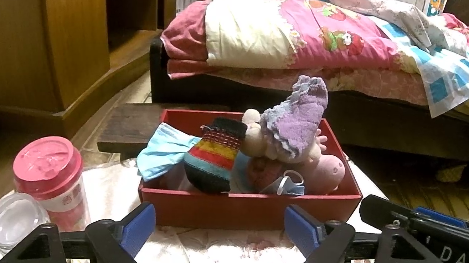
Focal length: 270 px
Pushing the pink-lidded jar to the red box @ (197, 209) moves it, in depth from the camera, farther
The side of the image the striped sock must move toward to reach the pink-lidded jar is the left.
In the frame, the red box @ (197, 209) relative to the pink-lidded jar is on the right.
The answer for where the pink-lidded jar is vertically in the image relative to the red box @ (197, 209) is up.
